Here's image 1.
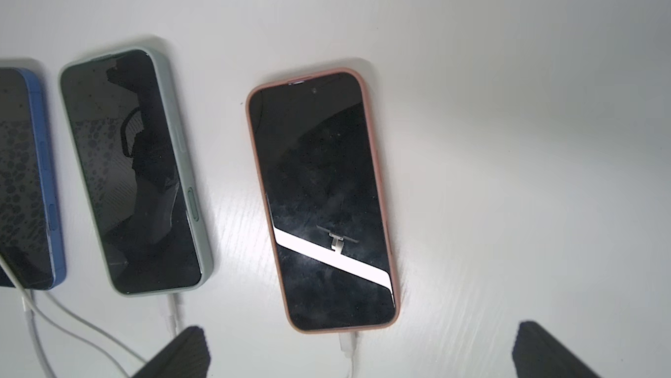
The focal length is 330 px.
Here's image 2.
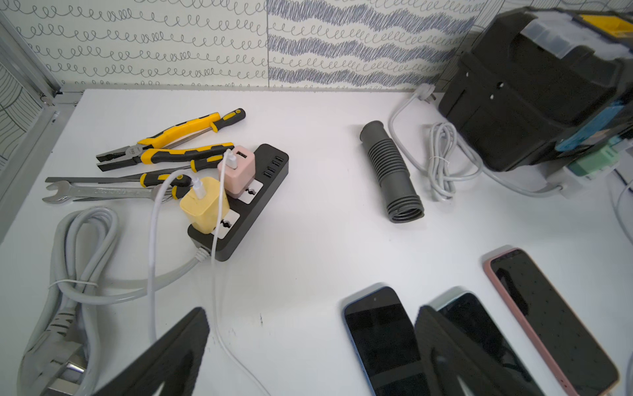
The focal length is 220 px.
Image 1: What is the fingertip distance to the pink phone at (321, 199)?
approximately 0.111 m
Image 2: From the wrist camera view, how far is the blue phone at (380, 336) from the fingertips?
approximately 0.186 m
